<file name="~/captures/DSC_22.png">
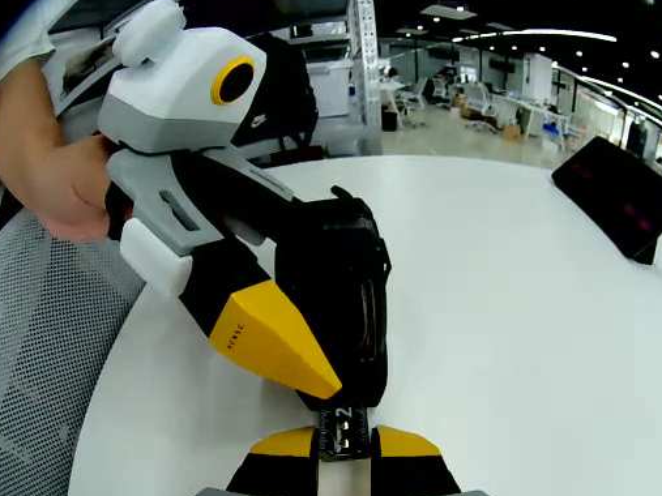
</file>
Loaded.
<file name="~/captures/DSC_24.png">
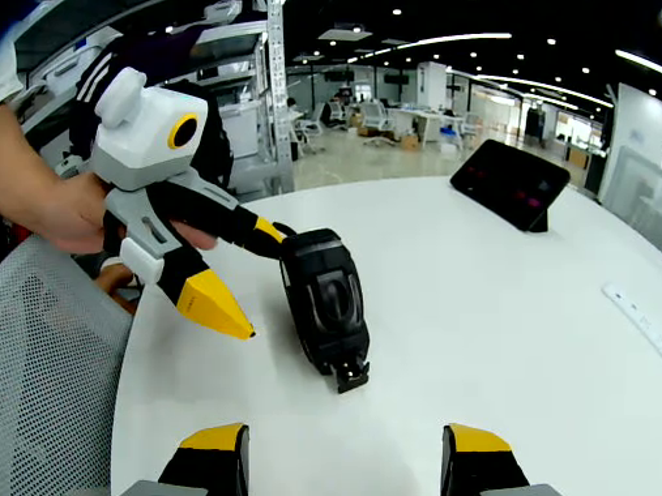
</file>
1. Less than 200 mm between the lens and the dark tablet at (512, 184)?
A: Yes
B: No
B
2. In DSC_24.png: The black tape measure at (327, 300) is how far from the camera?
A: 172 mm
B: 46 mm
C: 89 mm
A
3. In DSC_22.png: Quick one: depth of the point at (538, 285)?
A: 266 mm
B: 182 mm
B
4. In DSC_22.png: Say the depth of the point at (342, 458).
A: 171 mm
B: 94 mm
B
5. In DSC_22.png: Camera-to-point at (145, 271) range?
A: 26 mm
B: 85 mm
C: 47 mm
B
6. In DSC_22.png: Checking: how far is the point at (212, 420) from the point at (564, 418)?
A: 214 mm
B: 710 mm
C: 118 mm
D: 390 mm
A
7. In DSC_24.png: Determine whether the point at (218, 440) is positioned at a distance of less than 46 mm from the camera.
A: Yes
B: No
B
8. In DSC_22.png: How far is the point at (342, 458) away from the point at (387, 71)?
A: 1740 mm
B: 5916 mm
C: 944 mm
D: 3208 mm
B
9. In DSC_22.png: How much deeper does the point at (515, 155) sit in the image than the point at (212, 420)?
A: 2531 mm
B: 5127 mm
A
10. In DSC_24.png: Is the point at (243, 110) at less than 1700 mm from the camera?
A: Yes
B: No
A
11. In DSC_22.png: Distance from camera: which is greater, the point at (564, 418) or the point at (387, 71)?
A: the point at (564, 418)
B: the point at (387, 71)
B
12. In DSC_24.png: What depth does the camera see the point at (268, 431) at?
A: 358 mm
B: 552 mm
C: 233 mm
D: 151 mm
D
